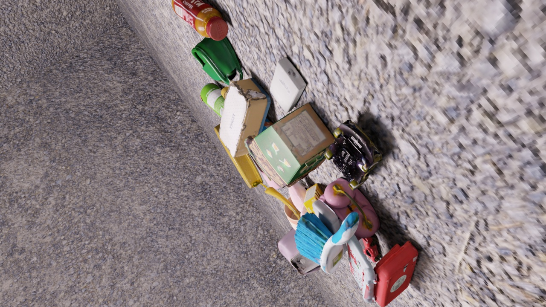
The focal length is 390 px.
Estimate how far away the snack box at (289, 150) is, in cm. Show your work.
Opposite edges: (260, 169), (325, 125)
Physical size across the view ≈ 13.1 cm
Apparent size = √((325 - 260)² + (169 - 125)²) = 78 px
Depth = focal length · physical size / apparent size = 390 · 13.1 / 78 = 65.5 cm
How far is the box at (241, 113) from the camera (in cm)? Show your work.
Opposite edges: (252, 79), (231, 156)
Physical size across the view ≈ 17.6 cm
Apparent size = √((252 - 231)² + (156 - 79)²) = 80 px
Depth = focal length · physical size / apparent size = 390 · 17.6 / 80 = 85.8 cm
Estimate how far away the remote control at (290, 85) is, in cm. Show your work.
Opposite edges: (284, 57), (286, 113)
Physical size across the view ≈ 9.3 cm
Apparent size = √((286 - 284)² + (113 - 57)²) = 56 px
Depth = focal length · physical size / apparent size = 390 · 9.3 / 56 = 64.8 cm
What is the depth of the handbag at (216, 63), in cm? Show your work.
Opposite edges: (209, 37), (239, 79)
Physical size across the view ≈ 11.7 cm
Apparent size = √((239 - 209)² + (79 - 37)²) = 52 px
Depth = focal length · physical size / apparent size = 390 · 11.7 / 52 = 87.8 cm
